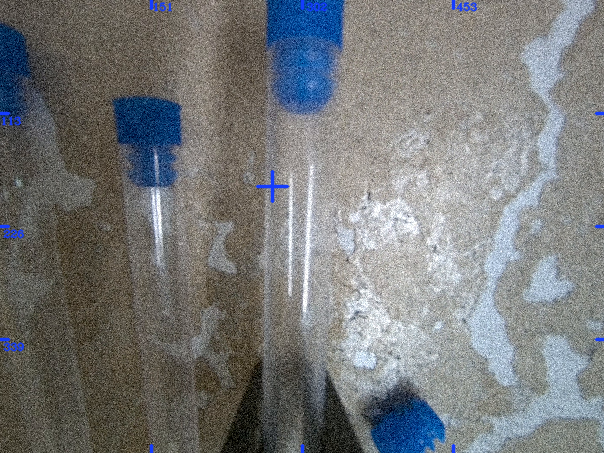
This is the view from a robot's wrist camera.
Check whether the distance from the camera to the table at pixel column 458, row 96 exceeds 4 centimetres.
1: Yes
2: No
1
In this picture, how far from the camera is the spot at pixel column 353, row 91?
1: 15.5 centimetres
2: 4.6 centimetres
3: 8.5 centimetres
3
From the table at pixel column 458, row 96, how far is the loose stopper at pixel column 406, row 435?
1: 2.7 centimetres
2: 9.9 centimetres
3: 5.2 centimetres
2
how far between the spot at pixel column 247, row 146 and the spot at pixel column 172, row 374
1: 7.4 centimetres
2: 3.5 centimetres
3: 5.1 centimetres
1
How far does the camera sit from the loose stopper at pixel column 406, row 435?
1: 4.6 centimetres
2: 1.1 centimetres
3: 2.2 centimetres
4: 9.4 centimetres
4
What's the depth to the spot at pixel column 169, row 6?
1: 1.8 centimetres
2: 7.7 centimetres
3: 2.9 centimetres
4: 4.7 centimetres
2
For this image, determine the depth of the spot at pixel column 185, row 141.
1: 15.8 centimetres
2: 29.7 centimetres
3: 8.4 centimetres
3
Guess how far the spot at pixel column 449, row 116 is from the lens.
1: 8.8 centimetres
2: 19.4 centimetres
1
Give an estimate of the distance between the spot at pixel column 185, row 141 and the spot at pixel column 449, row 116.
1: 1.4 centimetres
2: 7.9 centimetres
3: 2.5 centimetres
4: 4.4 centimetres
2
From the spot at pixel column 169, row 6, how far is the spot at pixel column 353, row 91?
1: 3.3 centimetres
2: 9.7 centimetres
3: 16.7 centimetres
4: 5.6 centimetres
4
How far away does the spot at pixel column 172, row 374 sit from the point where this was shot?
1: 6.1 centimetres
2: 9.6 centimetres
2
